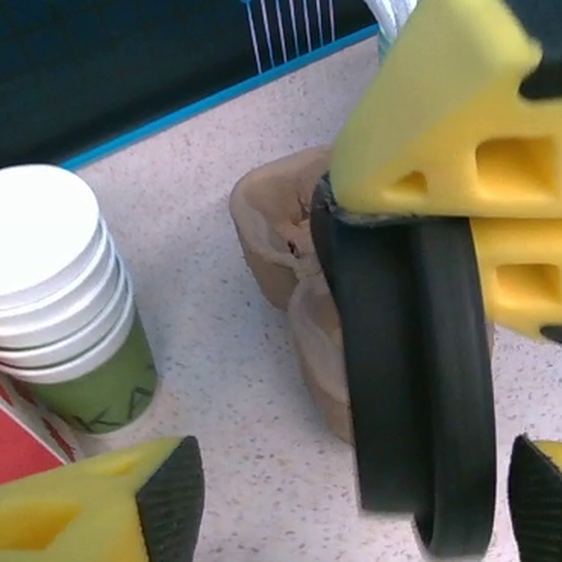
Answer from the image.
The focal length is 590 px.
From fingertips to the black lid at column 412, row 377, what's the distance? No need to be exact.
Measured at the fingertips, my distance to the black lid at column 412, row 377 is 17 millimetres.
